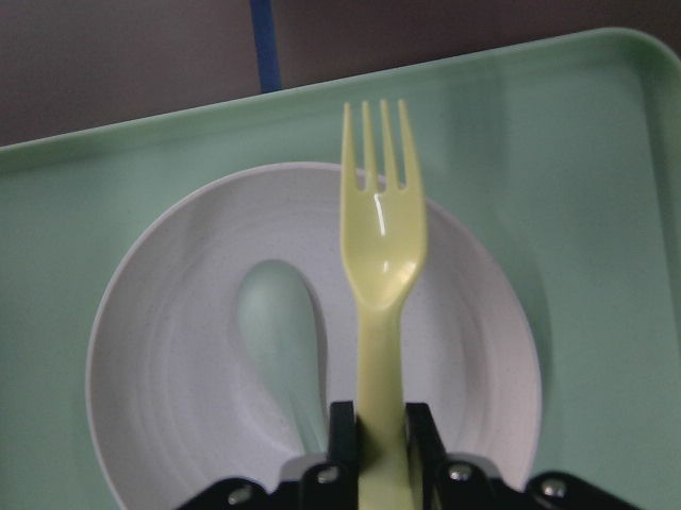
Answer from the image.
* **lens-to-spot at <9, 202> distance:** 9.9 in
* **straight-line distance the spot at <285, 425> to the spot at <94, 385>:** 3.5 in
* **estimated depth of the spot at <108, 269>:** 9.7 in
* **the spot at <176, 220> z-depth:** 8.4 in
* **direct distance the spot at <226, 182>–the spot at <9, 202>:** 5.1 in
